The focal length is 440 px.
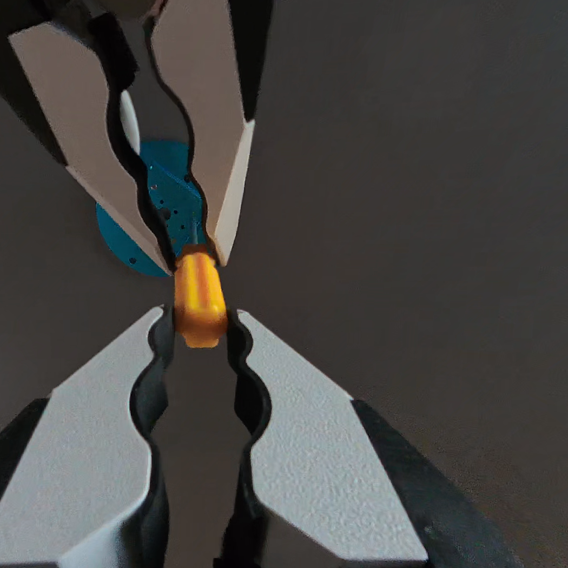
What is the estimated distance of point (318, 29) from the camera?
0.838ft

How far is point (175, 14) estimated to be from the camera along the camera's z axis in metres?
0.136

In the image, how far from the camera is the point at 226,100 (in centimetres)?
15.1

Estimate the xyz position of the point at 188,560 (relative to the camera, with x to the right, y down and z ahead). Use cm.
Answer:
(-9.7, 27.7, 38.7)

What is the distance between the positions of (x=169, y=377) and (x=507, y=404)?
28.6 centimetres

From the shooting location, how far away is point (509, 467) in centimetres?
42.8

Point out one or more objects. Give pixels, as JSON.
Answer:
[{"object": "blue plate", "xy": [119, 238]}]

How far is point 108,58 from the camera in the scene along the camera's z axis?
0.143 meters

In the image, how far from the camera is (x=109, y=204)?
6.49 inches

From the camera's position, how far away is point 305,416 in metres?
0.089

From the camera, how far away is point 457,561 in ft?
0.208

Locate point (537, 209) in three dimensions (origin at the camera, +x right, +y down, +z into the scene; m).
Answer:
(0.157, -0.042, 0.329)
